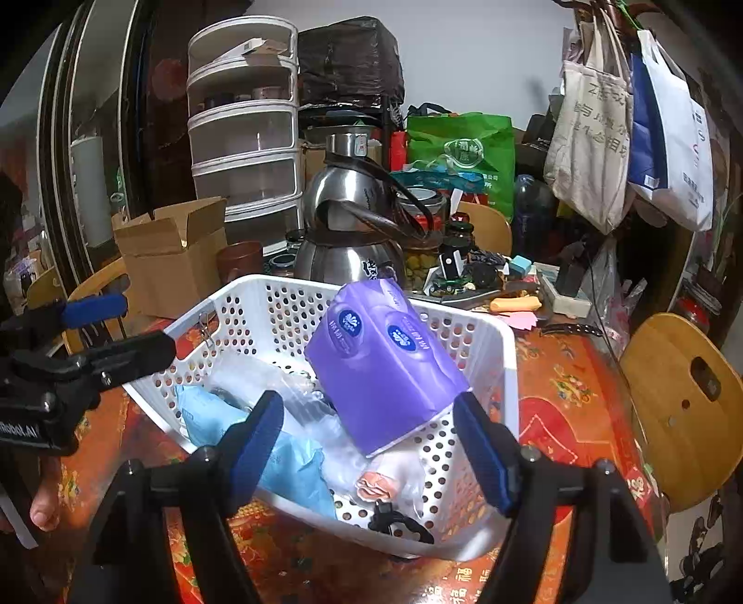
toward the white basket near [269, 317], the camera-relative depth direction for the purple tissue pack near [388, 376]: farther
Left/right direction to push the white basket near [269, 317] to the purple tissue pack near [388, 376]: right.
